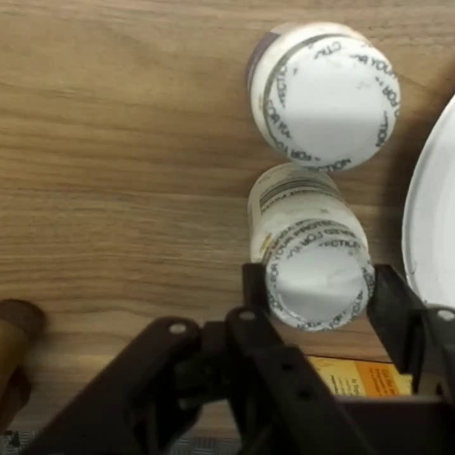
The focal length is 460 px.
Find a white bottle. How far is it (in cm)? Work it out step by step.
Position in the image: (307, 234)
Endpoints: (264, 264), (360, 225)
Apparent span = sqrt((360 - 264)^2 + (264 - 225)^2) = 104 px
Real span: about 3.8 cm
Distance = focal length * real span / apparent span = 460 * 3.8 / 104 = 16.8 cm
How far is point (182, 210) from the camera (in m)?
0.238
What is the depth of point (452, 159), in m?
0.212
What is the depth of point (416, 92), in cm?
21.5
